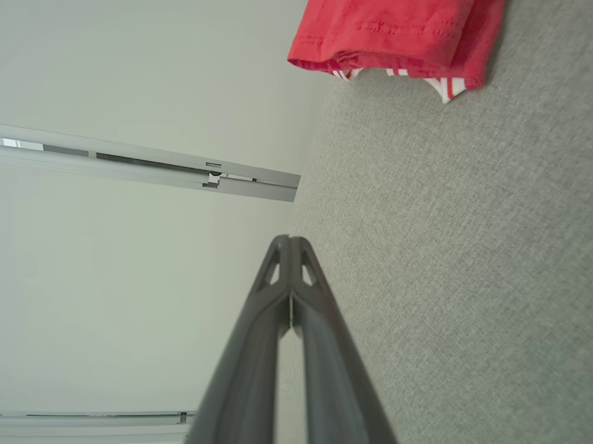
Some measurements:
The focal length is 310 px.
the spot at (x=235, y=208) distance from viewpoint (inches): 28
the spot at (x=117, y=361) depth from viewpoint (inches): 34
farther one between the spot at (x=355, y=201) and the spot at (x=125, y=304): spot at (x=125, y=304)
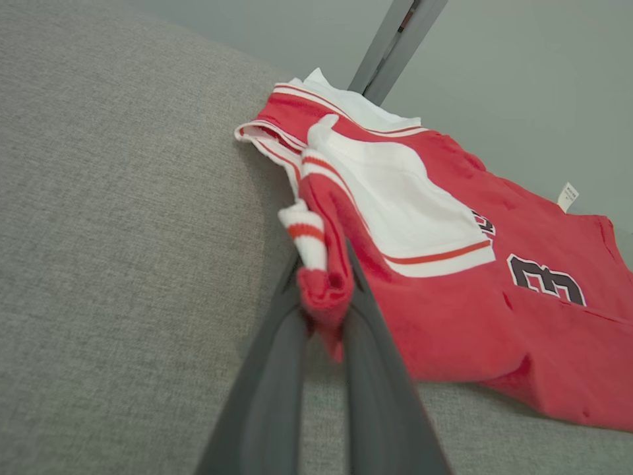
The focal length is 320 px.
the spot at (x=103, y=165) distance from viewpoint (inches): 6
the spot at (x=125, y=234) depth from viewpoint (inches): 6
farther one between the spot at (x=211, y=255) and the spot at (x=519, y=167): spot at (x=519, y=167)
